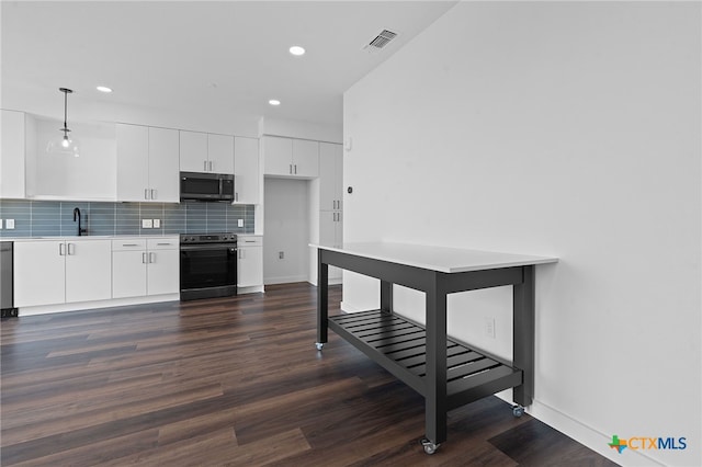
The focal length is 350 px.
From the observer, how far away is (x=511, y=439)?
1.69 metres

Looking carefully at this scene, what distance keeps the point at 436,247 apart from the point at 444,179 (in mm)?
491

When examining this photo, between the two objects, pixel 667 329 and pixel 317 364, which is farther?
pixel 317 364

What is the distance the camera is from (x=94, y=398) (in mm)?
2086

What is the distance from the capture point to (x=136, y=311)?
159 inches

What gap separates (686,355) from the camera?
130 cm

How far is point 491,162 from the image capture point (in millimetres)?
2098

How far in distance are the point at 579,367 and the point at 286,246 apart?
15.6 feet

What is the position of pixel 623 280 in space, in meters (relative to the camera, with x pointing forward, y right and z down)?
(1.49, 1.17, 0.20)

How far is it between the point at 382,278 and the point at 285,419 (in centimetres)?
92

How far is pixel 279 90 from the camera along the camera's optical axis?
3.91m

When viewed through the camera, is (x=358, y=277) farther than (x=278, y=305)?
No

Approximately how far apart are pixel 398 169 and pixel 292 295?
268 cm

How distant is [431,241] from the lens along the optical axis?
8.52ft

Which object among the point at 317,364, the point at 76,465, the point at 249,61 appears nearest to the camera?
the point at 76,465

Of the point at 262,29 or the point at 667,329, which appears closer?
the point at 667,329

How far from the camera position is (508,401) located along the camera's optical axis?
6.66 feet

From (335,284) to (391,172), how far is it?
2980 millimetres

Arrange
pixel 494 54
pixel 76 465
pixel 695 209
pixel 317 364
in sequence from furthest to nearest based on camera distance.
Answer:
pixel 317 364
pixel 494 54
pixel 76 465
pixel 695 209

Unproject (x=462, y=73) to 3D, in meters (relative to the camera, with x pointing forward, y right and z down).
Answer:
(2.32, 0.75, -1.07)

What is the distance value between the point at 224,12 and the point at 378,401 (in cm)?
279

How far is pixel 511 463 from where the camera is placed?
4.97ft

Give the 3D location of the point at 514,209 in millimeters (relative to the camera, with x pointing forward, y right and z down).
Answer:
(1963, 928, -134)
